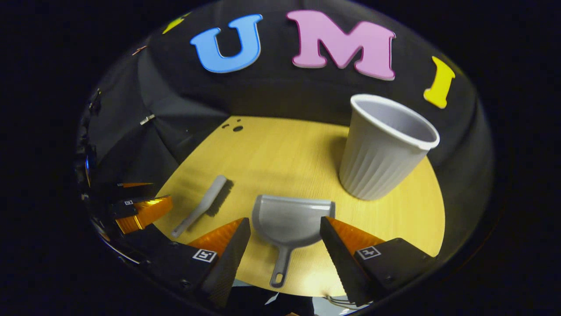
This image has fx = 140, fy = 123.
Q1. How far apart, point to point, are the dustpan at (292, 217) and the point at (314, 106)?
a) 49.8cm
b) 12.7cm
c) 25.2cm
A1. a)

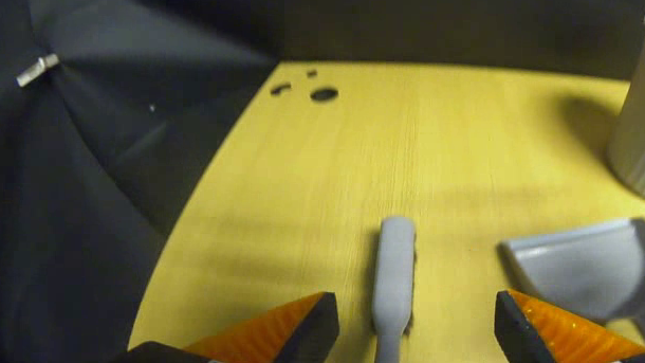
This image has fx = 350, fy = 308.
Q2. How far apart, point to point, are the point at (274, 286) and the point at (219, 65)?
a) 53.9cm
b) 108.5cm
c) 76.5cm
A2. a)

